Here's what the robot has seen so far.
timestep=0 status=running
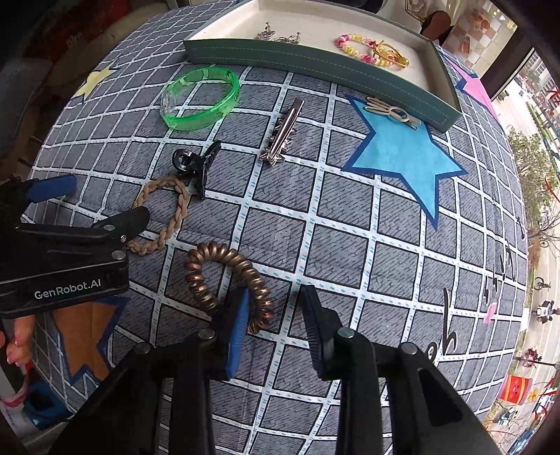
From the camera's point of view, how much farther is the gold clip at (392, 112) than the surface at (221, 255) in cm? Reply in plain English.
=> Roughly 2.4 cm farther from the camera.
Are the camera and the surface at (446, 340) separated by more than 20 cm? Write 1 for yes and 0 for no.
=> 0
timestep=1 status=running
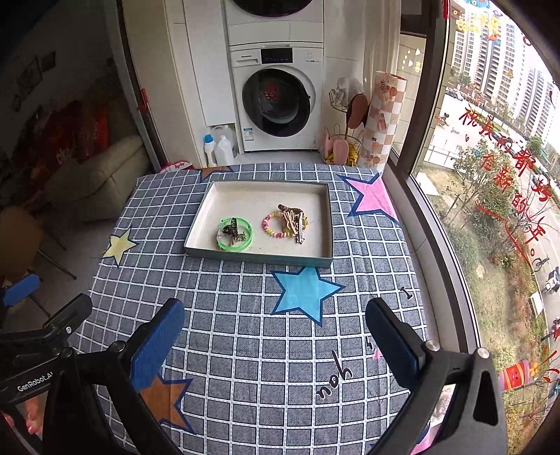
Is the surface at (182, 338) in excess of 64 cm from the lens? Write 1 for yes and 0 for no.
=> 0
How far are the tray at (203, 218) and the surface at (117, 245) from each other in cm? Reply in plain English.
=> The distance is about 25.8 cm.
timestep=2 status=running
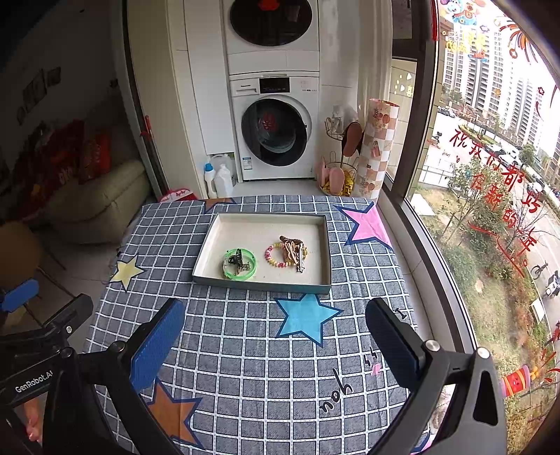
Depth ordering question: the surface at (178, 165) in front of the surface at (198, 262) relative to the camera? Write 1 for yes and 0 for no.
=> 0
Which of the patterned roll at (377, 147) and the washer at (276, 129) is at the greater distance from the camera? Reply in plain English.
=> The washer.
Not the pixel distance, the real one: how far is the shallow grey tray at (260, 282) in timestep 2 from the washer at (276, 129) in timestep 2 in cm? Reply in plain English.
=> roughly 116.8 cm
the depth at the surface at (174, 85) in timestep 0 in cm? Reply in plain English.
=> Its depth is about 14.9 cm.
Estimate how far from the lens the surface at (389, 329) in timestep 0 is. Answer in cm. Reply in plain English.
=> That's 12.0 cm.
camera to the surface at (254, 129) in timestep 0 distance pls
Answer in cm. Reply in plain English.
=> That's 14.8 cm.
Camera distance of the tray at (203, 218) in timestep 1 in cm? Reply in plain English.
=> Close to 47.9 cm.
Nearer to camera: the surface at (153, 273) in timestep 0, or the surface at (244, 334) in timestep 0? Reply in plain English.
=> Looks like the surface at (244, 334) in timestep 0.
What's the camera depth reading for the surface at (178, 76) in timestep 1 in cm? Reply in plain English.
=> Close to 84.7 cm.
